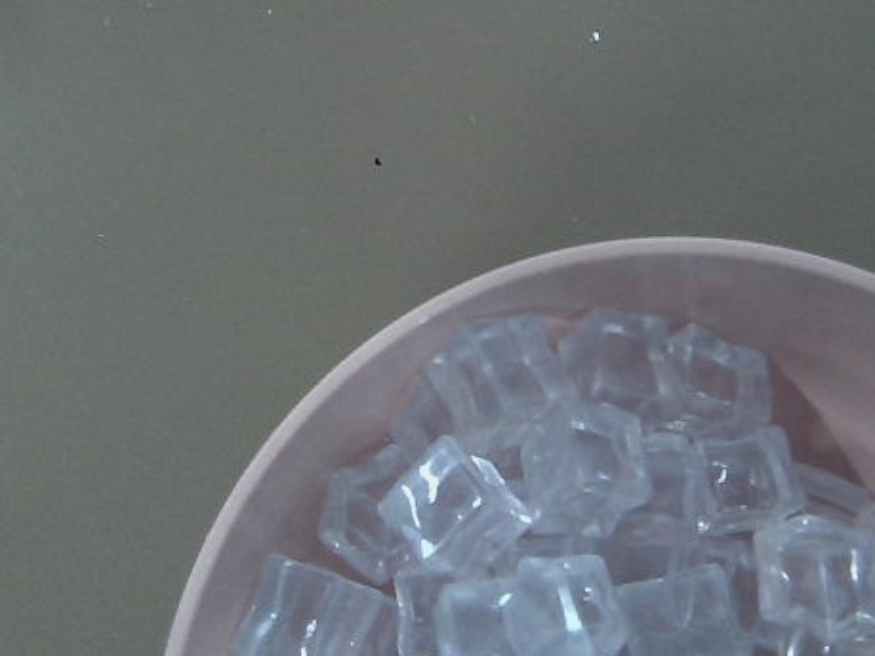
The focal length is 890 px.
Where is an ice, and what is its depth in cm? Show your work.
Position in the image: (824, 573)
Opposite edges: (819, 518), (830, 641)
Span in the image = sqrt((830 - 819)^2 + (641 - 518)^2) = 123 px
Physical span: about 2.7 cm
Depth = focal length * physical span / span in the image = 890 * 2.7 / 123 = 19.5 cm
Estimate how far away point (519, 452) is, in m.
0.19
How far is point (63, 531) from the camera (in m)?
0.27
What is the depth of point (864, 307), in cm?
17.6
